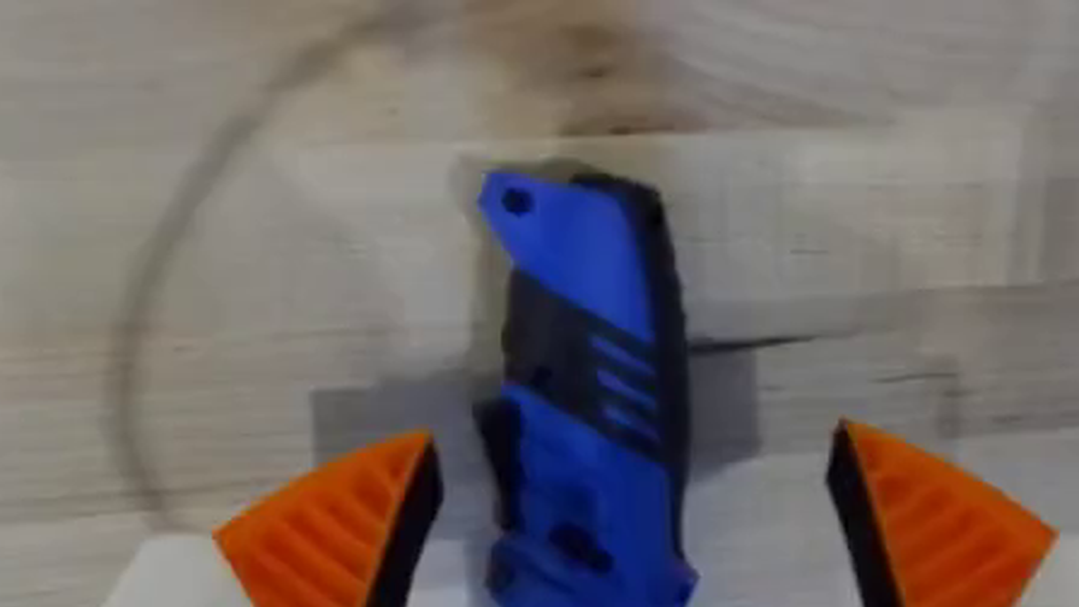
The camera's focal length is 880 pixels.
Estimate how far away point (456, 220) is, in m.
0.231
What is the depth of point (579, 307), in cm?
20.6
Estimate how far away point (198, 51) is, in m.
0.211
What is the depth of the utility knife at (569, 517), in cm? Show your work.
Physical size ≈ 4.7 cm
Endpoints: (496, 520), (682, 513)
Size in pixels = √((682 - 496)² + (520 - 513)²) = 186 px
Distance = focal length × physical size / size in pixels = 880 × 4.7 / 186 = 22.2 cm
